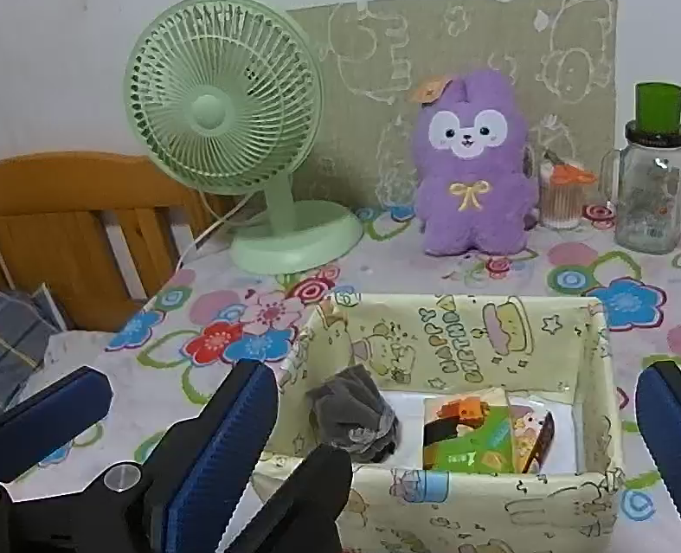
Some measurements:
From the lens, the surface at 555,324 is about 33 cm away.
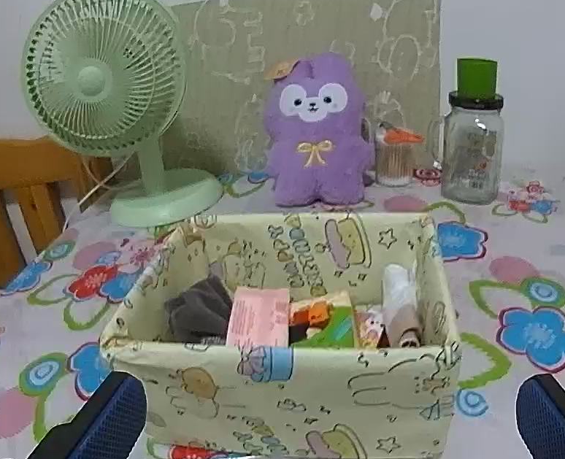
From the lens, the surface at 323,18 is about 61 cm away.
